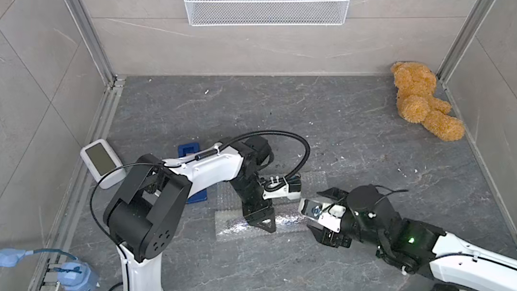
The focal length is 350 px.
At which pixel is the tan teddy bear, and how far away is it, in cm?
(413, 107), 95.4 cm
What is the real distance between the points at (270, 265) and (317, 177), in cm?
26.8
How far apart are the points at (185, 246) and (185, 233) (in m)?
0.032
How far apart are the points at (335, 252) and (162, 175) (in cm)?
52.4
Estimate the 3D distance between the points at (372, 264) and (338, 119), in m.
0.432
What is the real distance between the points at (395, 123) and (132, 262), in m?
0.870
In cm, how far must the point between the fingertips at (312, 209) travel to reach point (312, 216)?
13.8
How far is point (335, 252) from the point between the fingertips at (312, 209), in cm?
14.2
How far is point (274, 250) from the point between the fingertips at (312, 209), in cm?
15.2
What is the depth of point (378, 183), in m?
0.975
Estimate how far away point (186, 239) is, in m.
0.876
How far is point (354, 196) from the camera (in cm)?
64.3
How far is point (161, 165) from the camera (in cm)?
54.1
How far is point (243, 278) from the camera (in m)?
0.820
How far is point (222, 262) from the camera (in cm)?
84.0
